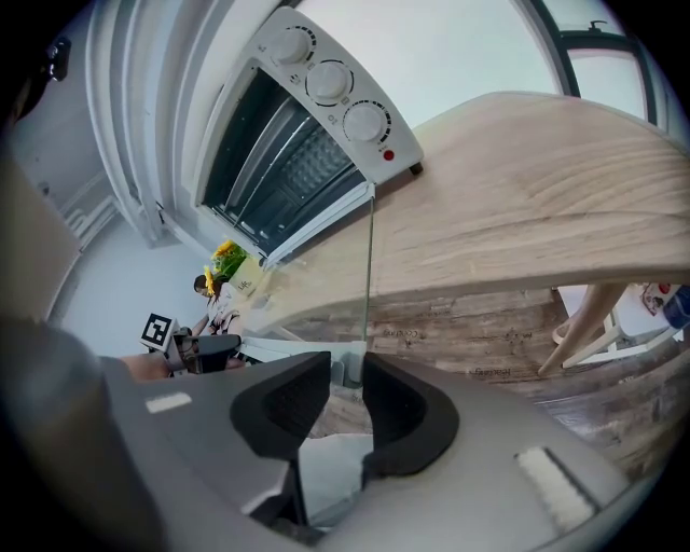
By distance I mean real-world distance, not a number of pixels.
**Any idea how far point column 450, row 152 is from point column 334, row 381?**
The Euclidean distance from point column 450, row 152 to point column 334, row 381 measures 299 mm.

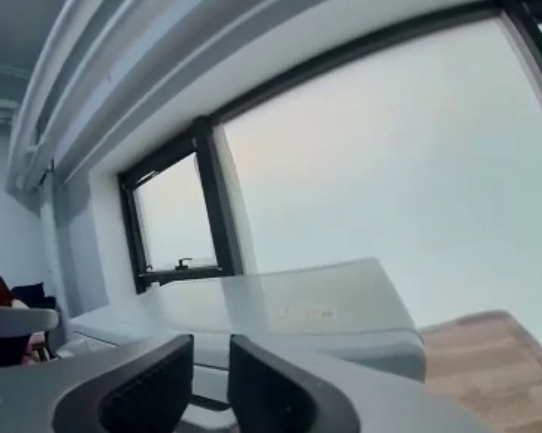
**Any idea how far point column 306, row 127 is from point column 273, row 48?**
The Euclidean distance from point column 306, row 127 to point column 273, row 48 measures 367 mm.

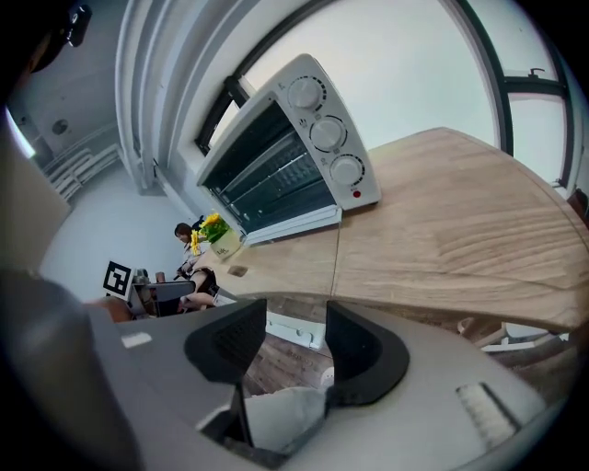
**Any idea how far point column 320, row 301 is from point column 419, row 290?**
The Euclidean distance from point column 320, row 301 to point column 419, row 290 measures 118 mm.

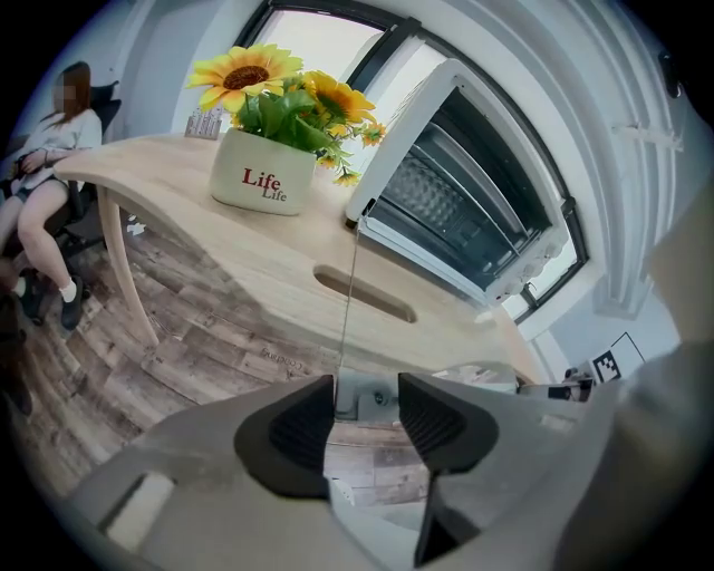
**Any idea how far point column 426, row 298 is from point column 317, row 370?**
The Euclidean distance from point column 426, row 298 to point column 317, row 370 measures 179 mm.

